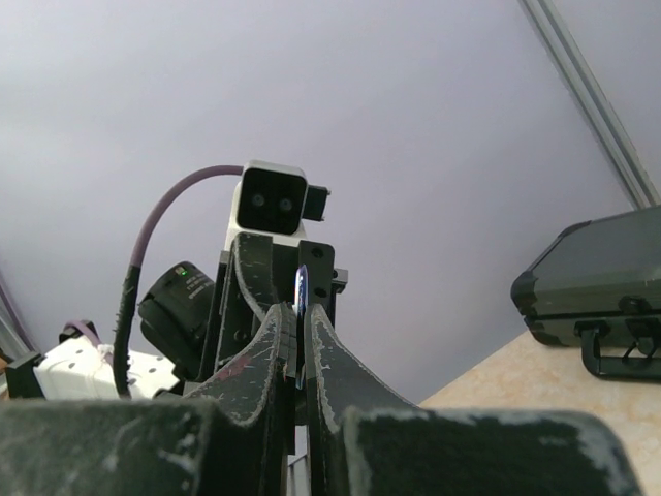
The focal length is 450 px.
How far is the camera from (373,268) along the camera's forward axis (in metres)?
0.760

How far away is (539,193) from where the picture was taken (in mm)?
784

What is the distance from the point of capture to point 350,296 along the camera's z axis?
0.759m

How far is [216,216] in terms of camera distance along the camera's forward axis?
0.720m

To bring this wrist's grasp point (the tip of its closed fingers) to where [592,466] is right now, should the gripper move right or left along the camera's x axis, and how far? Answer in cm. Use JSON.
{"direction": "right", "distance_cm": 2.8}

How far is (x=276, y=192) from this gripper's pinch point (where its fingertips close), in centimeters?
15.3

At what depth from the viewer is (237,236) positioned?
0.255m

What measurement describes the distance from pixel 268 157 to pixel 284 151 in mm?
29

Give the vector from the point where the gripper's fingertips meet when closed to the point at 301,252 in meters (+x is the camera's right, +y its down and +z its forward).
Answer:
(-0.008, -0.019, 0.112)

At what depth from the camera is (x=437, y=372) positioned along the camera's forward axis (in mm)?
789

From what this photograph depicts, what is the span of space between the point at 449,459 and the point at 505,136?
81.7 cm

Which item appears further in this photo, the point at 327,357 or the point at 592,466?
the point at 327,357

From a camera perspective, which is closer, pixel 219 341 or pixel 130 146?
pixel 219 341

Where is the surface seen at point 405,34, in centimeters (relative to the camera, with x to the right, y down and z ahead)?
(12.2, -34.8, 73.4)

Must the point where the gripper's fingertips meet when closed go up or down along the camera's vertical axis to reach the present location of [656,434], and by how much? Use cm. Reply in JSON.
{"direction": "down", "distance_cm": 16.2}

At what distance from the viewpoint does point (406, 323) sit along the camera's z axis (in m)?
0.775

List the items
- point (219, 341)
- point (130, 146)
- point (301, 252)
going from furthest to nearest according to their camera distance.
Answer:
point (130, 146)
point (301, 252)
point (219, 341)

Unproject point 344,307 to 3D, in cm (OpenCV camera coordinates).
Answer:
(2.3, 10.1, 76.0)

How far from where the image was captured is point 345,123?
735 millimetres

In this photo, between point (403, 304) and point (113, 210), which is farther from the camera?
point (403, 304)

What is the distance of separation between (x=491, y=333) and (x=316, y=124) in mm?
469

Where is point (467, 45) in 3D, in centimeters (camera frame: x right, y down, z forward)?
(22.6, -33.4, 74.7)

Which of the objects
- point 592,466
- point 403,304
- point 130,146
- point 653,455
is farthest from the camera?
point 403,304

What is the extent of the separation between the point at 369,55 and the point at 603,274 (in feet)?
1.551

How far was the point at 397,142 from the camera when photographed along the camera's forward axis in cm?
74.7

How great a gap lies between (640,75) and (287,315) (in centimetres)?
78.8

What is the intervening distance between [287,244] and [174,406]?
0.260 meters
